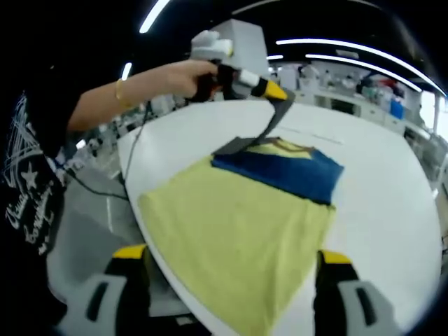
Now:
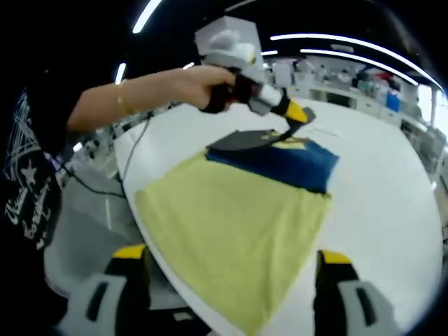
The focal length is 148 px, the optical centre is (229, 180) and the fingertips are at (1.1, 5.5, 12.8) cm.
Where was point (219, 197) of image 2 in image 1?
[224, 204]
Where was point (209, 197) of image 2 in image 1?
[214, 204]
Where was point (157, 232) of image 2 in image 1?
[159, 236]
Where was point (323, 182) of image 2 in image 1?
[327, 193]
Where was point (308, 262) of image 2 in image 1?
[311, 272]
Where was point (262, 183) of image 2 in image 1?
[267, 192]
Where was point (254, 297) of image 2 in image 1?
[256, 304]
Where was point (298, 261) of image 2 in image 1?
[301, 272]
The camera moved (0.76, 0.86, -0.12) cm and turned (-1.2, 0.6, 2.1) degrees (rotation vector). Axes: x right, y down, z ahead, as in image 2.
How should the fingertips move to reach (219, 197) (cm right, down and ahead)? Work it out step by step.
In image 1: (224, 204)
Lens distortion: small
Without the rotation = (224, 204) rotated by (1.2, -0.6, -2.1) degrees = (223, 201)
Shift in x = 223 - 219 = 4 px, too small to triangulate
Depth by eye ≈ 26.9 cm
Right of the camera = (x - centre x) * depth / focal length = (219 - 229) * 26.9 / 148 = -1.8 cm
Down from the camera = (y - centre y) * depth / focal length = (197 - 180) * 26.9 / 148 = 3.1 cm
Offset = (right, down, depth) - fingertips = (-1.8, 3.1, 26.9) - (1.1, 5.5, 12.8) = (-2.9, -2.4, 14.1) cm
If I closed now, would that point be between the fingertips? no
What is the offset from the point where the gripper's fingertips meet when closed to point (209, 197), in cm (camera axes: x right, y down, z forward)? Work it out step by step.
In image 1: (214, 204)
Lens distortion: small
Without the rotation = (214, 204) rotated by (1.2, -0.6, -2.1) degrees = (213, 201)
Shift in x = 213 - 209 = 4 px, too small to triangulate
Depth by eye ≈ 27.3 cm
Right of the camera = (x - centre x) * depth / focal length = (209 - 229) * 27.3 / 148 = -3.7 cm
Down from the camera = (y - centre y) * depth / focal length = (197 - 180) * 27.3 / 148 = 3.1 cm
Offset = (right, down, depth) - fingertips = (-3.7, 3.1, 27.3) - (1.1, 5.5, 12.8) = (-4.8, -2.4, 14.5) cm
If I closed now, would that point be between the fingertips? no
